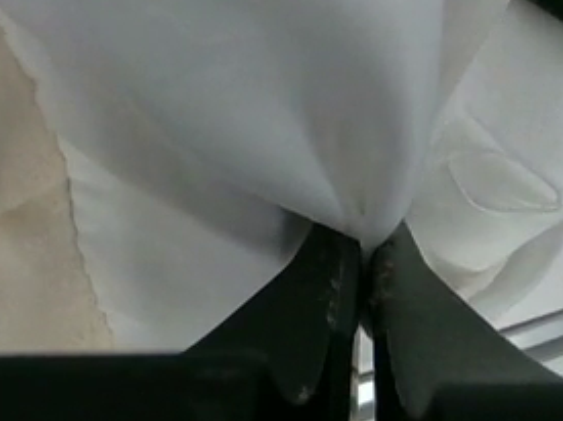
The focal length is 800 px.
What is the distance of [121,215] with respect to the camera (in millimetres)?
231

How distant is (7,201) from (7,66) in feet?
0.123

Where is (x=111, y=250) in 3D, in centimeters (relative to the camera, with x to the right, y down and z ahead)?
(-4.8, 1.1, 23.8)

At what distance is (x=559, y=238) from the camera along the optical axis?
13.21 inches

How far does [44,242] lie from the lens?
0.235 m

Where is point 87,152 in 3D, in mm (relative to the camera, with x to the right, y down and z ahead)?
(-54, -17, 229)

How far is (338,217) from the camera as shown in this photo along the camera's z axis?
13.9 centimetres

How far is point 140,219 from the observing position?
0.756ft

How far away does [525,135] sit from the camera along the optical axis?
0.156m

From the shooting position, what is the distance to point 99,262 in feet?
0.789

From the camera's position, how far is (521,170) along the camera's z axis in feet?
0.524

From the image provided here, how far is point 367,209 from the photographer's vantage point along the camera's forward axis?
140 mm

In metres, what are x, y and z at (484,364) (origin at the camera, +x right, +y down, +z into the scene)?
(0.020, 0.015, 0.079)
